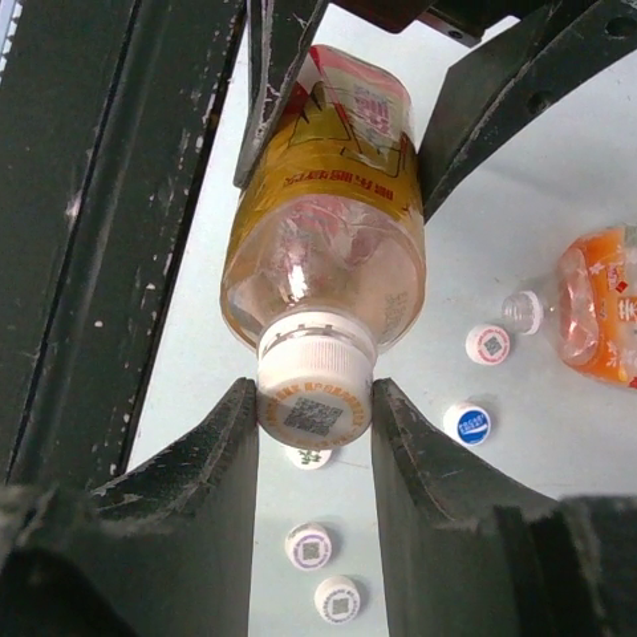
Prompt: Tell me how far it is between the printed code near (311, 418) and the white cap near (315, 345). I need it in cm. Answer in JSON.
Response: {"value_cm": 1.8}

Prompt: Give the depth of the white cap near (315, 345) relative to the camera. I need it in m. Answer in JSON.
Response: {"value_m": 0.138}

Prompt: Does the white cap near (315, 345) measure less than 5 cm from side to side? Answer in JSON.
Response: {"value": true}

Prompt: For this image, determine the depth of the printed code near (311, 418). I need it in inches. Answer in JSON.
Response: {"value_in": 5.4}

